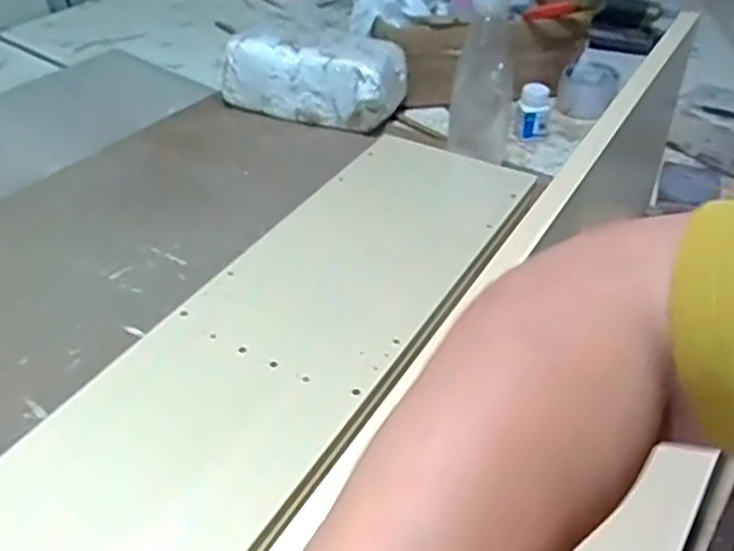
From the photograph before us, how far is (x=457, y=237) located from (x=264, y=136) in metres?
0.351

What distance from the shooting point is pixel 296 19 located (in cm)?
138.5

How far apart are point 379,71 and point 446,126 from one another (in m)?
0.122

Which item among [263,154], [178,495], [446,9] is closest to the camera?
[178,495]

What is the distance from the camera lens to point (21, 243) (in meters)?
0.771

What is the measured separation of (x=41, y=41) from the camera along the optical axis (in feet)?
4.422

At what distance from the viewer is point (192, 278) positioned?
2.516ft

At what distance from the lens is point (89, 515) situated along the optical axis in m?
0.496

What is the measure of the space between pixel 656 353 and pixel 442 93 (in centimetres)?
91.7

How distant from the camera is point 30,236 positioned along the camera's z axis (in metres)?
0.777

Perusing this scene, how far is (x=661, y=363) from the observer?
0.222 meters

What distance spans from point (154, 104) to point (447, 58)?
0.450m

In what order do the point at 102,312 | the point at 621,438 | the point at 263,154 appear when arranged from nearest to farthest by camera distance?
the point at 621,438 < the point at 102,312 < the point at 263,154

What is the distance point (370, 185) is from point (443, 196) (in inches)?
3.30

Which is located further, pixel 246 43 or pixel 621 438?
pixel 246 43

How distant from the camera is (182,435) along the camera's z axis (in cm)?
54.1

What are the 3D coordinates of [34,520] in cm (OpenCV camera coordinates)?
(-22.8, 16.8, 48.6)

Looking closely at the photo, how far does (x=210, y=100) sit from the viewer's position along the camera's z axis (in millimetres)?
1082

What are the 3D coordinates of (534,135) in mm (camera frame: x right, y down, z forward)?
(230, -193, 976)

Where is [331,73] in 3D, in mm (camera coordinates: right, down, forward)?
(-49, -277, 973)

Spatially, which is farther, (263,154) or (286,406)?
(263,154)

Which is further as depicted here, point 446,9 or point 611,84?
point 446,9

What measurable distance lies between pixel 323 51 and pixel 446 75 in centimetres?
18.6
